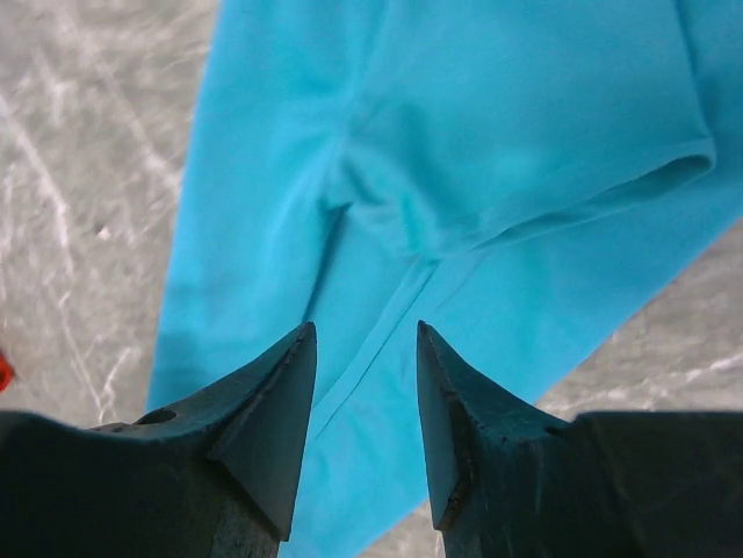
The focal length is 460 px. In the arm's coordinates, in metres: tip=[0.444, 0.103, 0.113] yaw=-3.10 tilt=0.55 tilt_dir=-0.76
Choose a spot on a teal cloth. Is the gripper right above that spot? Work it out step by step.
Teal cloth: pixel (502, 171)
Spot straight below the gripper: (440, 238)
Gap right in the picture ≈ 0.024 m
Gap up in the picture ≈ 0.033 m
Picture right, in the arm's axes = (cos(yaw), sin(yaw)) = (cos(-3.10), sin(-3.10)) = (-0.999, -0.042)
Picture up, in the arm's axes = (-sin(yaw), cos(yaw)) = (0.042, -0.999)
Move = gap right × picture right + gap up × picture up = 0.024 × (-0.999, -0.042) + 0.033 × (0.042, -0.999) = (-0.023, -0.034) m
Target = tip + move = (0.444, 0.103) + (-0.023, -0.034) = (0.421, 0.069) m
Distance to move = √((-0.023)² + (-0.034)²) = 0.041 m
Lined up (within 0.02 m)? 0.041 ≥ 0.02, so no
